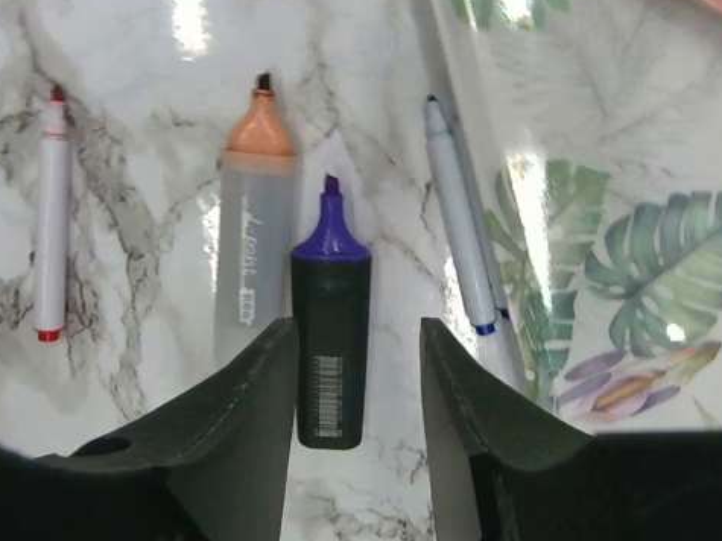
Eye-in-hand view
What's the distance from my viewpoint to the orange highlighter at (254, 236)? Answer: The depth is 19.8 cm.
How much more depth does the surface at (324, 531) have than the purple highlighter at (330, 344)? Answer: Something like 3.7 cm.
What is the depth value of the surface at (324, 219)? Answer: I'd say 19.8 cm.
Along the viewing direction, how far away is the surface at (275, 142)? Answer: I'd say 19.0 cm.
If I'm looking through this camera, how far away is the surface at (637, 63)? Answer: Roughly 18.6 cm from the viewpoint.
How much distance lies between the orange highlighter at (254, 236) and the surface at (324, 219), point to point? Answer: About 2.4 cm apart.
Estimate, in the real 3D scene, the distance from the purple highlighter at (330, 344) to the surface at (98, 278). Answer: Somewhere around 8.7 cm.
What's the z-distance of the surface at (98, 278) from the camera? Answer: Depth: 21.6 cm.
